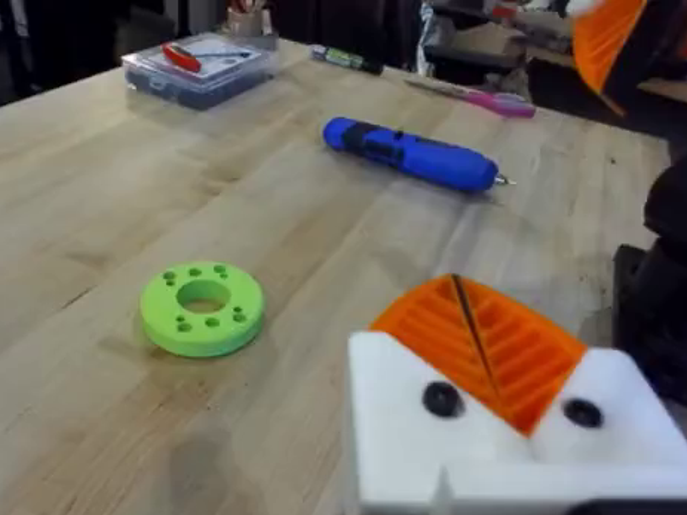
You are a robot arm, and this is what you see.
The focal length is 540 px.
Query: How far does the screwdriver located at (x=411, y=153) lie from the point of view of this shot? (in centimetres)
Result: 60.8 cm
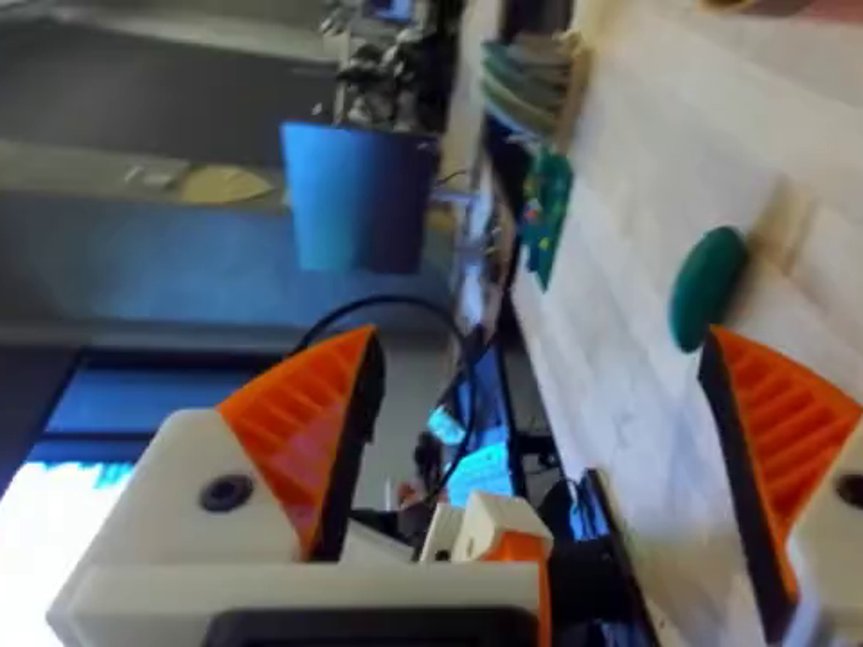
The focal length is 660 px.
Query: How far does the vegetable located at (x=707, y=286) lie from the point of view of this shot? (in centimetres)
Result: 40.9 cm
